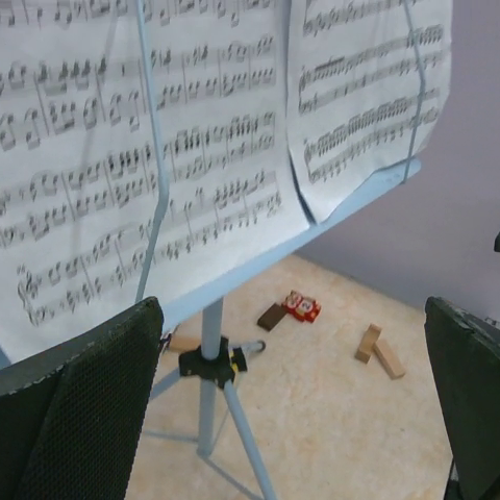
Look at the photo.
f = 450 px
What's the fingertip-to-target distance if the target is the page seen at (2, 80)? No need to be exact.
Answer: It's 14 centimetres.
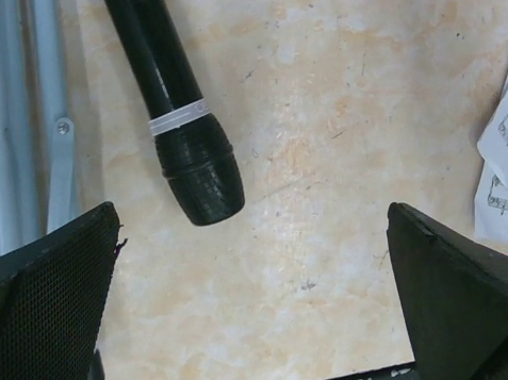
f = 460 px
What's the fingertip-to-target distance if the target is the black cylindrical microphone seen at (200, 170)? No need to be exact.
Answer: It's 12 centimetres.
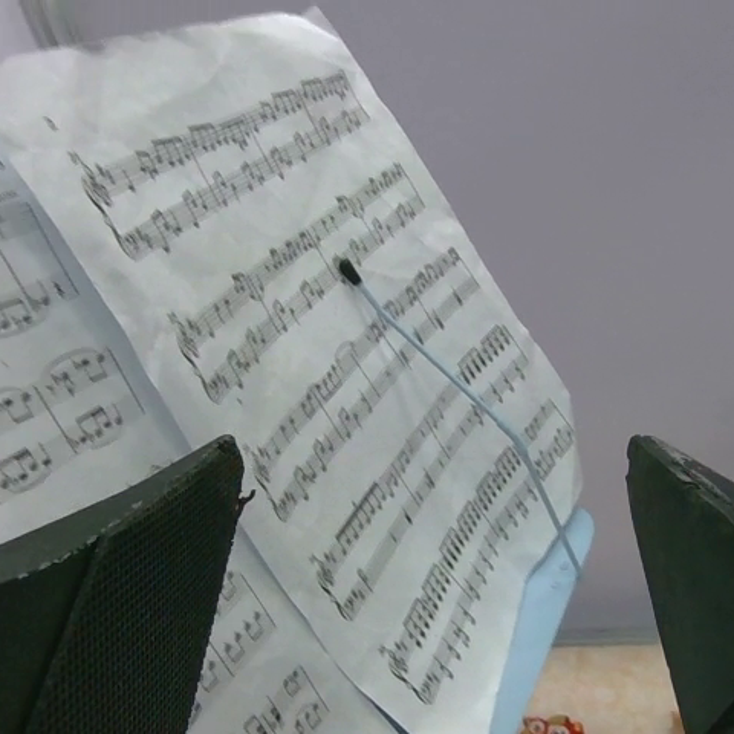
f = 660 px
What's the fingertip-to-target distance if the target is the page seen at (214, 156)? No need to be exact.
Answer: It's 16 centimetres.
